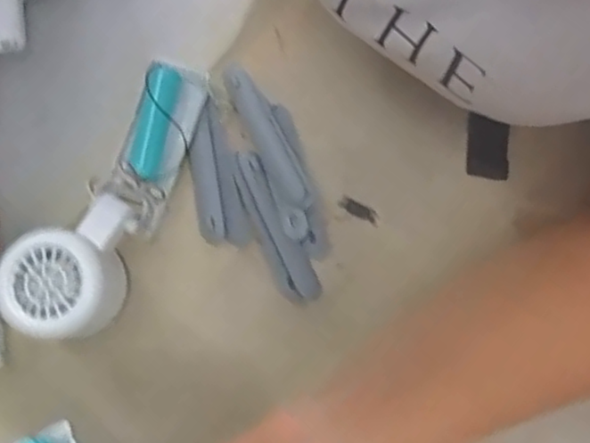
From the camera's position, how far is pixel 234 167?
41.1 centimetres

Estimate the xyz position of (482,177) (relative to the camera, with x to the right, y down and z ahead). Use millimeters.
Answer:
(114, -27, 410)

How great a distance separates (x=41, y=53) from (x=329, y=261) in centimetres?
22.2

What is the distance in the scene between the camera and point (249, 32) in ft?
1.406

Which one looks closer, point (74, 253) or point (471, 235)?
point (74, 253)

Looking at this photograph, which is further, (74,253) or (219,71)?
(219,71)

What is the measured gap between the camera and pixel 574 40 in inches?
10.33

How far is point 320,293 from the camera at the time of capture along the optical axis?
40.4 centimetres

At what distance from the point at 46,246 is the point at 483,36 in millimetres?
241

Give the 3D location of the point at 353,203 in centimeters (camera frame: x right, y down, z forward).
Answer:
(3.6, -1.1, 41.1)

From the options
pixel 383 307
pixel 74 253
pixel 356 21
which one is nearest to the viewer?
pixel 356 21

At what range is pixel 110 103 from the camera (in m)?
0.439

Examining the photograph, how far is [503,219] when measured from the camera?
1.317 ft

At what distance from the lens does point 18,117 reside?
42.6 centimetres

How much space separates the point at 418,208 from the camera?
0.413m

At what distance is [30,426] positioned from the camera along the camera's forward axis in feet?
1.358

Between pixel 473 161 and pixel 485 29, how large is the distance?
14.0cm

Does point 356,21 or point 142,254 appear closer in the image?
point 356,21

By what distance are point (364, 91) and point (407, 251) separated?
0.106m

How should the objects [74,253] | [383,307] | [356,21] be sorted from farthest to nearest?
[383,307] > [74,253] > [356,21]

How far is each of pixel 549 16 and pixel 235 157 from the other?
8.13 inches

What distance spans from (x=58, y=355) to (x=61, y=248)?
89 millimetres

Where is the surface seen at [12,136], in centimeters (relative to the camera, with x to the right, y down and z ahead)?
(-17.6, -5.3, 42.5)
